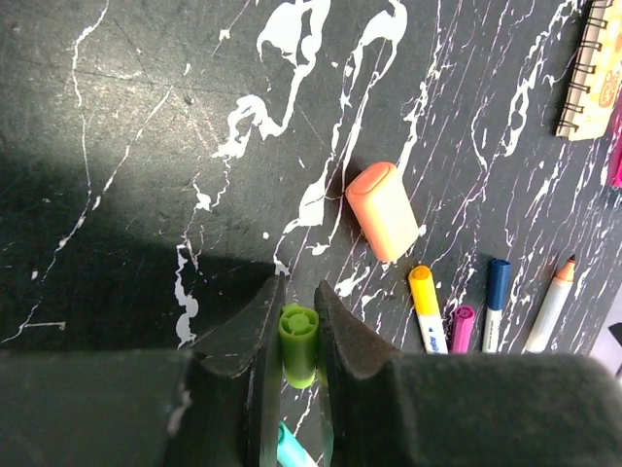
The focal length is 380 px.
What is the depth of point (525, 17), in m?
0.199
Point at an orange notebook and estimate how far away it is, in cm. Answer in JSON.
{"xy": [593, 88], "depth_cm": 25.2}
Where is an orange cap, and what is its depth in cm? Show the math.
Position in the image: (376, 195)
Endpoints: (360, 223), (408, 200)
Size in the image = sqrt((408 - 360)^2 + (223 - 200)^2) = 53 px
Actual size: about 2.2 cm
Depth = focal length * actual size / size in the image = 380 * 2.2 / 53 = 15.8 cm
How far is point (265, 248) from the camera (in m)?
0.142
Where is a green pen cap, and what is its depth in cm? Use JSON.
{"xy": [298, 321], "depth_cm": 11.8}
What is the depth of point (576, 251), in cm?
39.3
